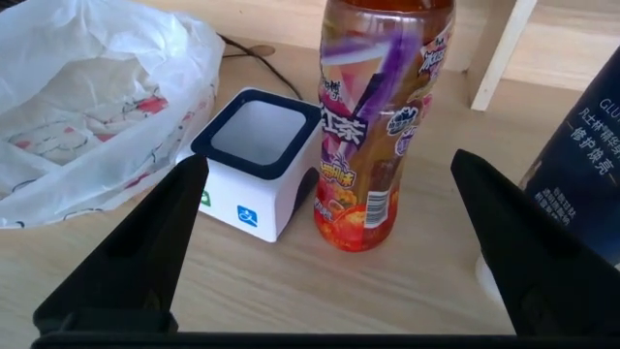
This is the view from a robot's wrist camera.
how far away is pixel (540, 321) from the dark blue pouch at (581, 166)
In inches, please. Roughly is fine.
Roughly 5 in in a straight line.
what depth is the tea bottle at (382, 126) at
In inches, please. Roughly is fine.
6 in.
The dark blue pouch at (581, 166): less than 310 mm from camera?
Yes
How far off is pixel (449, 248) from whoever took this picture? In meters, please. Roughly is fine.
The depth is 0.26 m.
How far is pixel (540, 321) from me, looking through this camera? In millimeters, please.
78 mm.
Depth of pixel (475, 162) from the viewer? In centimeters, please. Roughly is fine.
11 cm, roughly.
